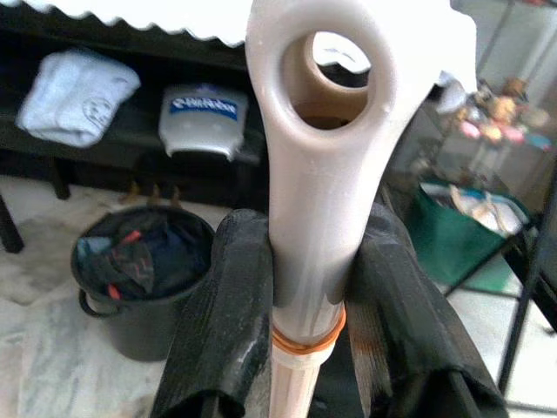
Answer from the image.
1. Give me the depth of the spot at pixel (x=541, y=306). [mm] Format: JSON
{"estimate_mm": 658}
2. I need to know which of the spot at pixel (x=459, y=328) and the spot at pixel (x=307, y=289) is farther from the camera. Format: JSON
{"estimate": "spot at pixel (x=307, y=289)"}
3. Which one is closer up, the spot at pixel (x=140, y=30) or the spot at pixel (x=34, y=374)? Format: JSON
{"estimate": "spot at pixel (x=140, y=30)"}
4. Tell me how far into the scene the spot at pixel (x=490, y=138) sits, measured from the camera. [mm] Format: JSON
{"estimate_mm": 1071}
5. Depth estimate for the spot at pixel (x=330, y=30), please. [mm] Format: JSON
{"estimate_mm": 56}
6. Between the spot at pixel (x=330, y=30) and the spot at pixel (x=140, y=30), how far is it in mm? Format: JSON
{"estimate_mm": 705}
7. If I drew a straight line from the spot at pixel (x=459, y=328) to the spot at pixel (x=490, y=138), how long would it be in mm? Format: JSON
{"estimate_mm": 1194}
